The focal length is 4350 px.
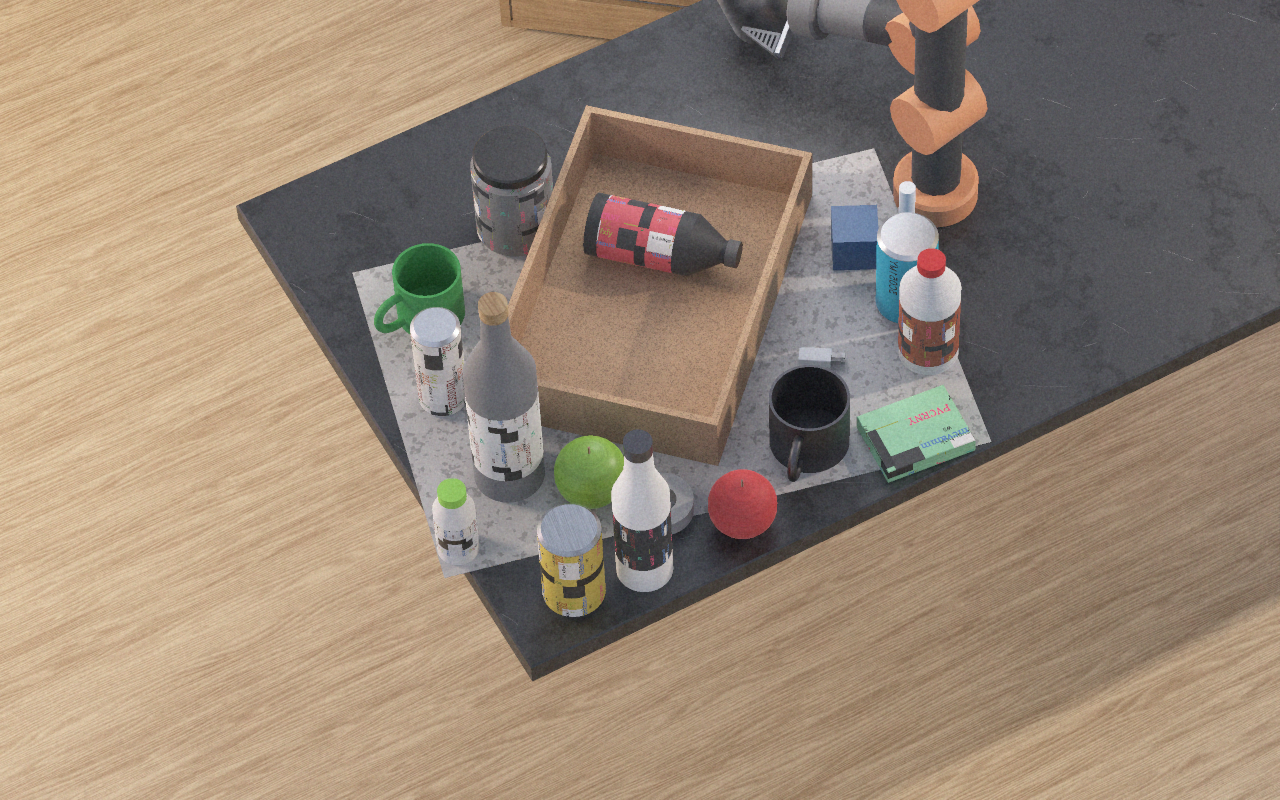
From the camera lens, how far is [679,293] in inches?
187.51

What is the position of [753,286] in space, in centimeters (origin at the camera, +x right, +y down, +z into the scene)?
(12.4, -12.4, 476.5)

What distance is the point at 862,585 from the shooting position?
17.590ft

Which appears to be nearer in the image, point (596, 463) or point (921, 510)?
point (596, 463)

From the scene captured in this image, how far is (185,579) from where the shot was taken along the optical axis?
5399mm

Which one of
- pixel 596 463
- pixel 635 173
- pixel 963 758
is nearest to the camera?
pixel 596 463

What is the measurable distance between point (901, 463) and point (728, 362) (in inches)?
9.27

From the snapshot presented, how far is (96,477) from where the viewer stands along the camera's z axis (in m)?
5.493

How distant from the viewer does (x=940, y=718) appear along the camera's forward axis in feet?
17.213

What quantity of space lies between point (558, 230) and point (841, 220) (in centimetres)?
31.3

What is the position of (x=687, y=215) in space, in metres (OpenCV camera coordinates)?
(0.052, -0.201, 4.741)

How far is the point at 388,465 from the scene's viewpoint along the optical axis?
216.10 inches

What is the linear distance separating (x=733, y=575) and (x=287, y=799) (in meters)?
0.882

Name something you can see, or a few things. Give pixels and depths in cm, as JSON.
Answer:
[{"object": "cube", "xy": [854, 237], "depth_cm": 474.0}]

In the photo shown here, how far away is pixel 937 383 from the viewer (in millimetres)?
4685

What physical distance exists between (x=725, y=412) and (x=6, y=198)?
1510 millimetres

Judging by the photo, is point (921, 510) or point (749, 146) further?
point (921, 510)

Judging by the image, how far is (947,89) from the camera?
4.643 metres
